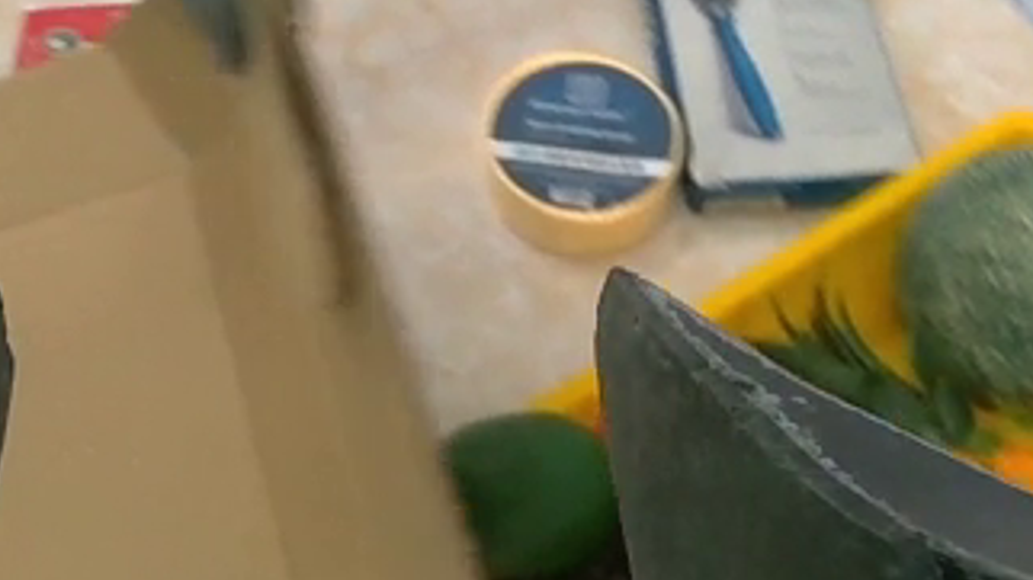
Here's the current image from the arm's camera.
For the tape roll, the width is 9.9 cm.
